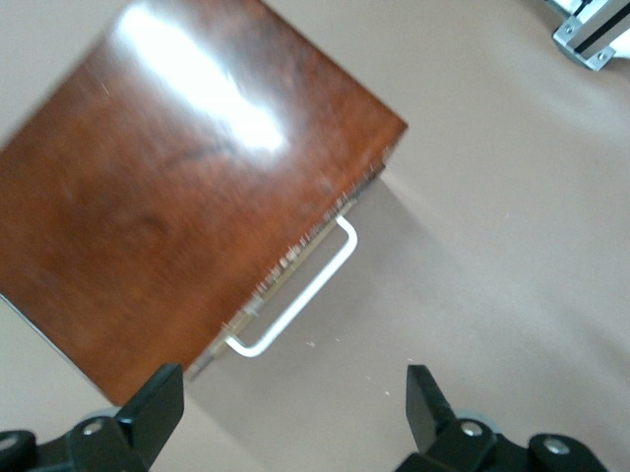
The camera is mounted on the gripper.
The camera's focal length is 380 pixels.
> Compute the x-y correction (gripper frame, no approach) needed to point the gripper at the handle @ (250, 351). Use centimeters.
left by 8.3 centimeters; down by 12.2 centimeters
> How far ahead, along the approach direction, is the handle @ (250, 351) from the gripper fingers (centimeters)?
35.0 centimeters
